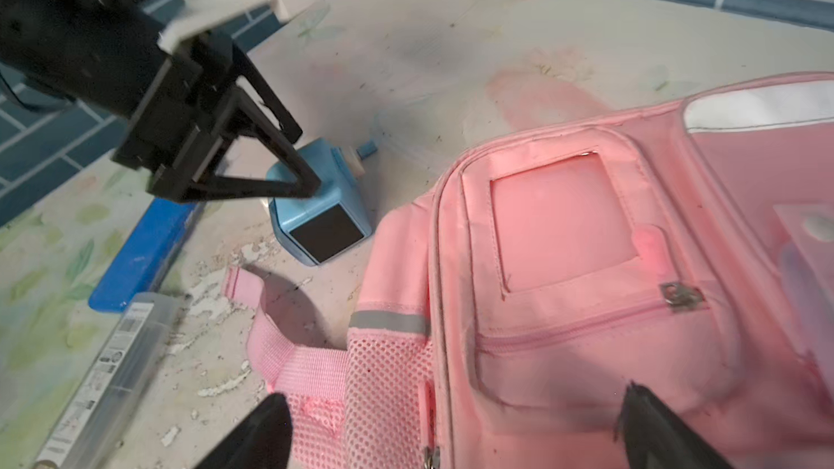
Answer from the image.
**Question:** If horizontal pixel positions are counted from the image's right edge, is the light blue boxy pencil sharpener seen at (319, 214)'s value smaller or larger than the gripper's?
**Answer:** larger

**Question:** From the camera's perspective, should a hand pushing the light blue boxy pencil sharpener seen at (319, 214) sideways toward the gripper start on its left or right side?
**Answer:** left

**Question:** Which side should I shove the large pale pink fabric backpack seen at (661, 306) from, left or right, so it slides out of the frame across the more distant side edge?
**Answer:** right

